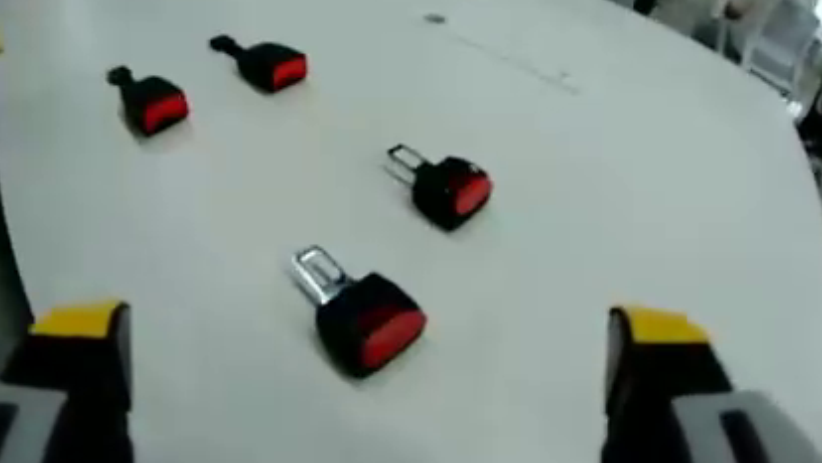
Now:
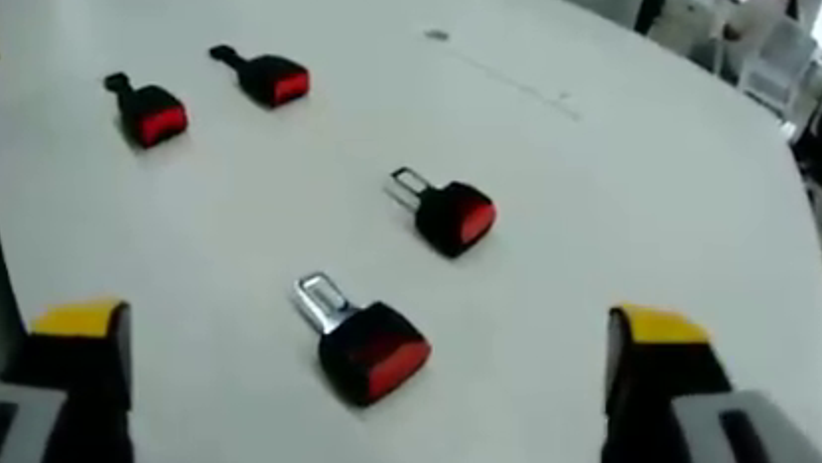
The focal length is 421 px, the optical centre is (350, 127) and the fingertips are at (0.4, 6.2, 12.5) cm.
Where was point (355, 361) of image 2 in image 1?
[352, 332]
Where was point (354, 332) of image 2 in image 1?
[350, 304]
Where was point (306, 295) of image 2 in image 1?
[303, 268]
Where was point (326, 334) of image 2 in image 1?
[323, 305]
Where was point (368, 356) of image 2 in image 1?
[364, 327]
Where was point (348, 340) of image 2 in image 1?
[344, 312]
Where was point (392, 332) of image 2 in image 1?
[388, 303]
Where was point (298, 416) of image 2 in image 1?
[296, 390]
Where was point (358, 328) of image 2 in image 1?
[354, 299]
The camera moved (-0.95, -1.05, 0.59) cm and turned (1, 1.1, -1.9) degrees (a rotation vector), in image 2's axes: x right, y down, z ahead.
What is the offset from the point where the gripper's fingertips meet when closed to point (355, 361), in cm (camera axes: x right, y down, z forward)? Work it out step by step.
Match in image 1: (352, 332)
Lens distortion: too large to triangulate
Estimated depth ≈ 18.6 cm
Right of the camera ≈ 0.3 cm
Down from the camera ≈ 11.6 cm
From the fingertips = (right, down, depth) − fingertips = (0.3, 11.6, 18.6) − (0.4, 6.2, 12.5) = (-0.1, 5.4, 6.1) cm
Between the fingers? no
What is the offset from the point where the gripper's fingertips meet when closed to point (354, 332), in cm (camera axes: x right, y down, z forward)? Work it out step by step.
Match in image 1: (350, 304)
Lens distortion: too large to triangulate
Estimated depth ≈ 19.8 cm
Right of the camera ≈ 0.2 cm
Down from the camera ≈ 10.5 cm
From the fingertips = (right, down, depth) − fingertips = (0.2, 10.5, 19.8) − (0.4, 6.2, 12.5) = (-0.2, 4.3, 7.3) cm
Between the fingers? no
